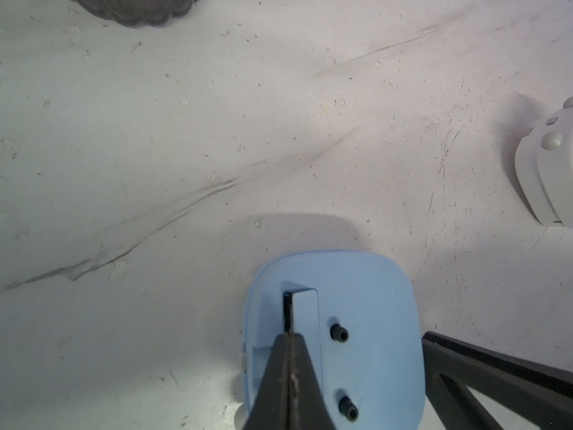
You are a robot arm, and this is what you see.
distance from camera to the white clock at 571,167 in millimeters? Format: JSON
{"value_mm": 184}
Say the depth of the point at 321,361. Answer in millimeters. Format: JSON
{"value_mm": 108}
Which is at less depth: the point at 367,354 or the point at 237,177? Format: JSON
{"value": "point at 367,354"}
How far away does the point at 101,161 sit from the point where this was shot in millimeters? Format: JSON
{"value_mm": 132}
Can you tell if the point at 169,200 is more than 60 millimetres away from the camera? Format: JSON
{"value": true}
